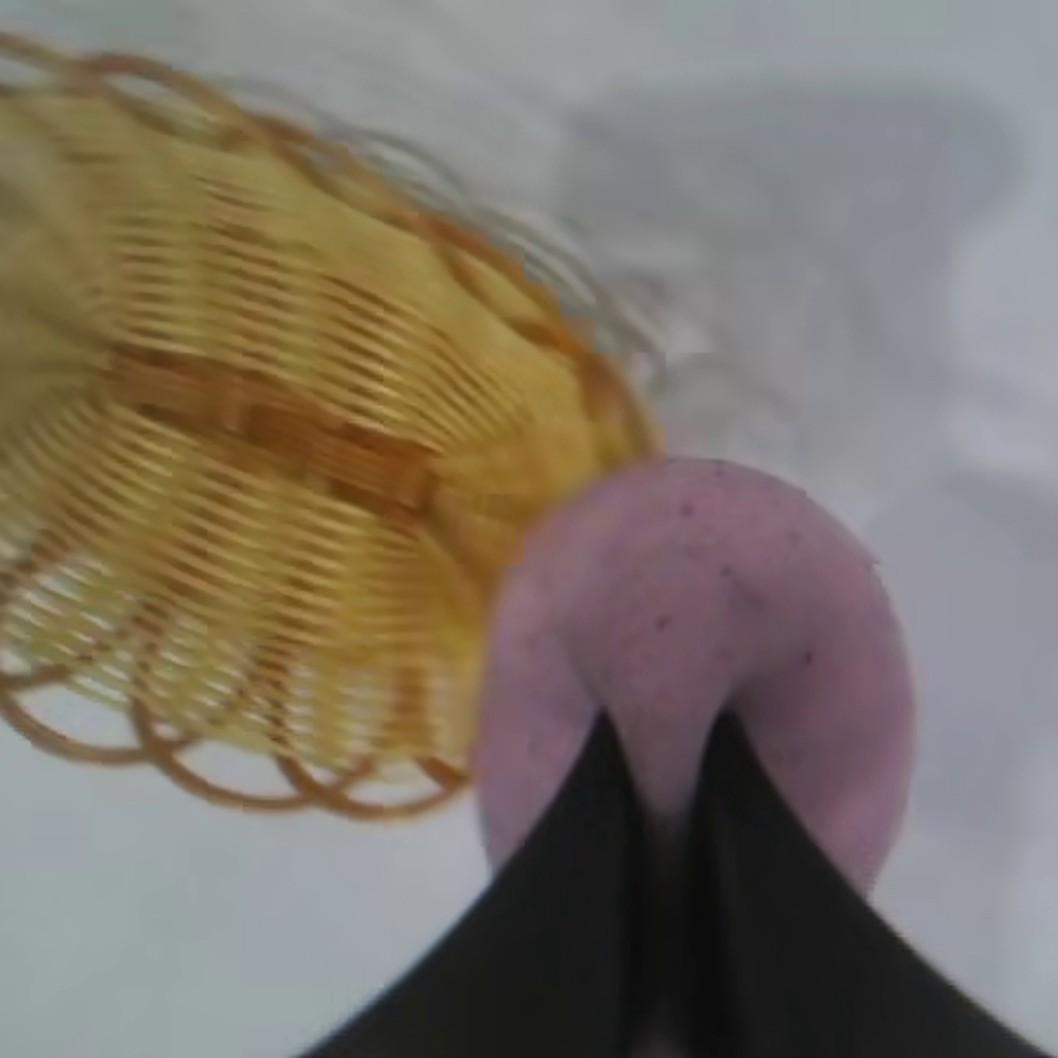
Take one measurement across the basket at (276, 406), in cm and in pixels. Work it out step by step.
Real size ≈ 16.3 cm
Edges: (71, 757), (347, 149)
Size in pixels = √((347 − 71)² + (757 − 149)²) = 668 px
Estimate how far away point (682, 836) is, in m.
0.100
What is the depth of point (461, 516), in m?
0.237
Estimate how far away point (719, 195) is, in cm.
24.6
